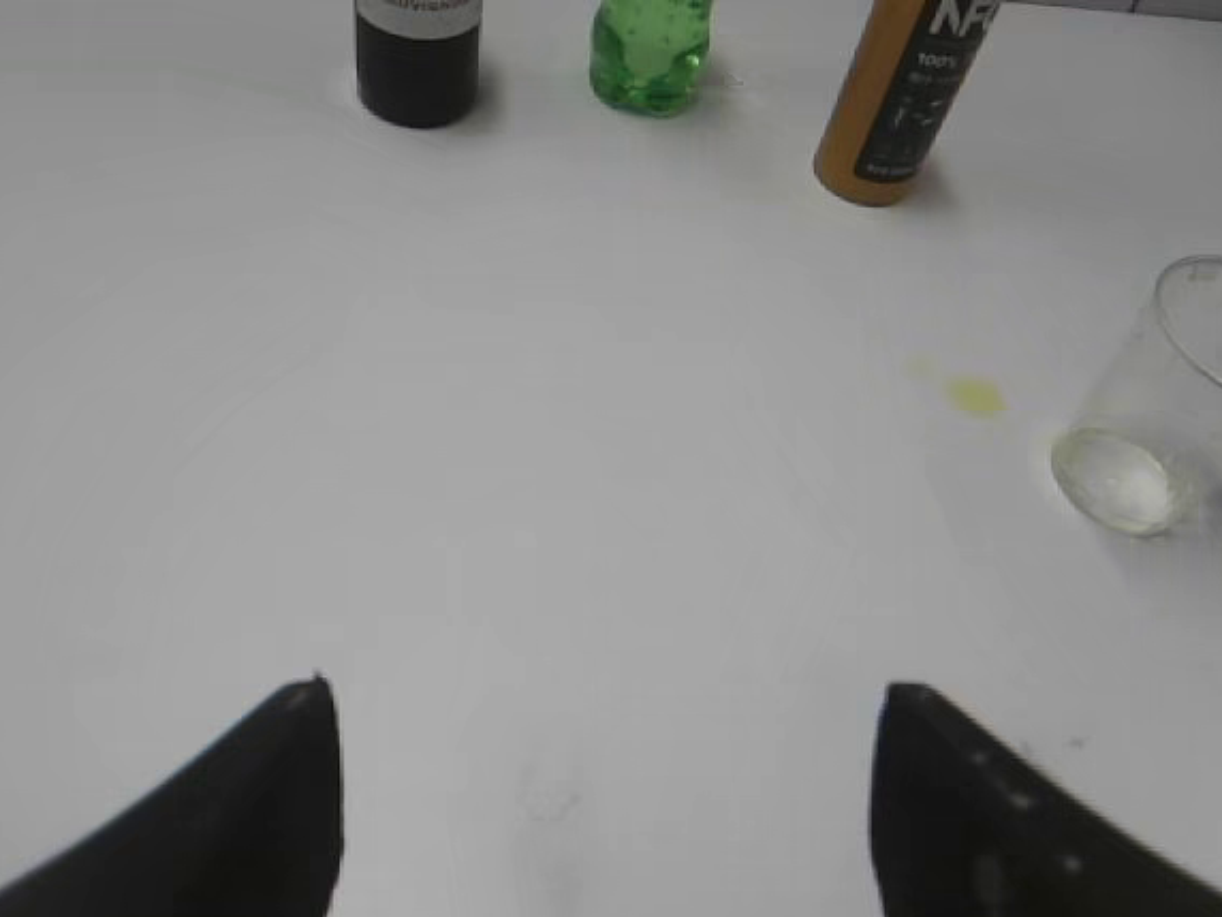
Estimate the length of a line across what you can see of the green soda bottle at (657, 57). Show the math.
Real size ~ 5.5 cm
Edges: (592, 57), (706, 57)
Apparent size = 706 - 592 = 114 px
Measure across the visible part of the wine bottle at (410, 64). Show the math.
Real size ~ 5.5 cm
Edges: (357, 64), (477, 64)
Apparent size = 477 - 357 = 120 px
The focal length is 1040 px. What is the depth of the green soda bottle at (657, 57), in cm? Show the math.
Distance = focal length * real size / apparent size = 1040 * 5.5 / 114 = 50.2 cm
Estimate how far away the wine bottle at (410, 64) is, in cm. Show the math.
Distance = focal length * real size / apparent size = 1040 * 5.5 / 120 = 47.7 cm
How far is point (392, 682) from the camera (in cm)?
33.5
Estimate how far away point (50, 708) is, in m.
0.321
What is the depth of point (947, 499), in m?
0.399
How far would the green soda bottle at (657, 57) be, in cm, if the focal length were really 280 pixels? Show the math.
Distance = focal length * real size / apparent size = 280 * 5.5 / 114 = 13.5 cm
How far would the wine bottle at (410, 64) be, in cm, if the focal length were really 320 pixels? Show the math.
Distance = focal length * real size / apparent size = 320 * 5.5 / 120 = 14.7 cm
